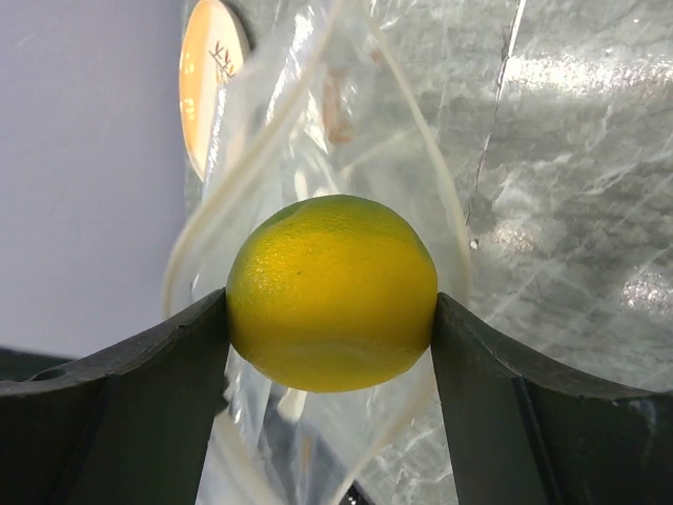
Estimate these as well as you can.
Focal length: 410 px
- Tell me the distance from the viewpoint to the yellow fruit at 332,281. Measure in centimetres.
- 11.9 centimeters
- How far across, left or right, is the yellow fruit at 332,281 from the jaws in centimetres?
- right: 0.2 centimeters
